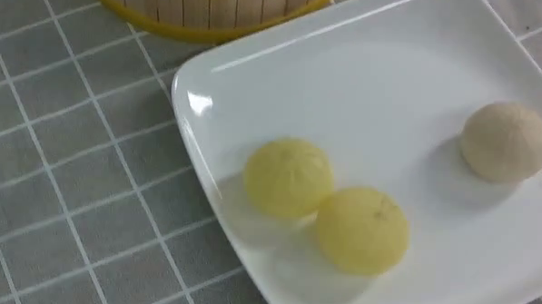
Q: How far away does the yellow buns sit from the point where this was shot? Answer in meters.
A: around 0.477 m
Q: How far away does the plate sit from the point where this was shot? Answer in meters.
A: around 0.557 m
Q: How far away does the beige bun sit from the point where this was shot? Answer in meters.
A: around 0.484 m
